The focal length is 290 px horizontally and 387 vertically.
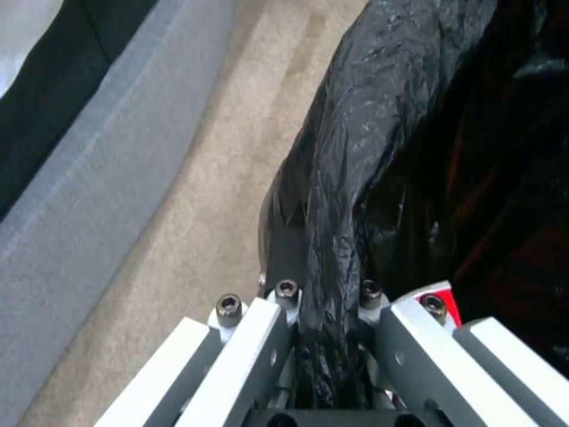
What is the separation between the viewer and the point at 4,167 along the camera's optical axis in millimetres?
285

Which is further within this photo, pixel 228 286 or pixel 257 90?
pixel 257 90

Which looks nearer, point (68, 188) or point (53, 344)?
point (68, 188)

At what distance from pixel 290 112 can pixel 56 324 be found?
477 millimetres

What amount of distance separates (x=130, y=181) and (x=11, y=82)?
0.190 m

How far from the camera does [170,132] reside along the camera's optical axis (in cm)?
49.8

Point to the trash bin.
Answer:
[356, 148]

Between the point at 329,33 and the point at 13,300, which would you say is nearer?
the point at 13,300

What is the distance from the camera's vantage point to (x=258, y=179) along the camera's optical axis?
21.49 inches

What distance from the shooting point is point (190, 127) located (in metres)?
0.557

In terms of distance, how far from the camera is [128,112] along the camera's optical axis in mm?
400

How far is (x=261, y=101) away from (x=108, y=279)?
1.265 feet

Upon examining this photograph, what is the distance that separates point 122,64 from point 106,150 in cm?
9.5

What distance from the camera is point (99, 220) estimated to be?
40.3 cm

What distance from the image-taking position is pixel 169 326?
44.0cm

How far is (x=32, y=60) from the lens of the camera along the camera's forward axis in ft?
0.927

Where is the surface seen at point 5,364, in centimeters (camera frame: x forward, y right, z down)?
(33.7, -33.1, 13.1)

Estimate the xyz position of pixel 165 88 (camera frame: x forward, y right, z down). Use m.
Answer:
(0.461, -0.195, -0.153)
